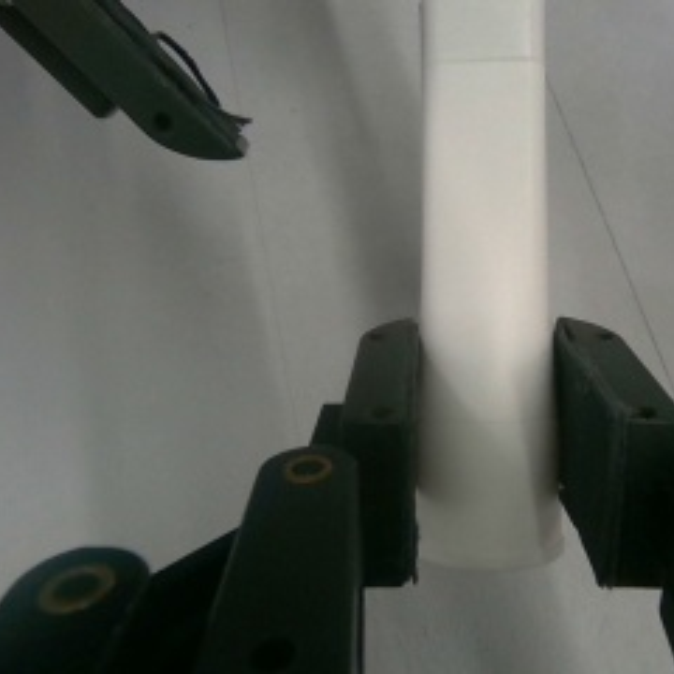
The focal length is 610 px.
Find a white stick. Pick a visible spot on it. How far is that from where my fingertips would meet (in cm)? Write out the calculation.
Where the fingertips would meet: at (479, 382), depth ≈ 11.2 cm
White stick: at (487, 433), depth ≈ 8.0 cm
Ahead = object depth − fingertip depth = 8.0 − 11.2 = -3.2 cm
Right of the fingertips ≈ -0.1 cm
Down from the fingertips ≈ 0.4 cm
Distance = √(ahead² + right² + down²) = √((-3.2)² + (-0.1)² + 0.4²) = 3.2 cm
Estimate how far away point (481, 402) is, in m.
0.080
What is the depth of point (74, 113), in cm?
18.9
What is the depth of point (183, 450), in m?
0.151
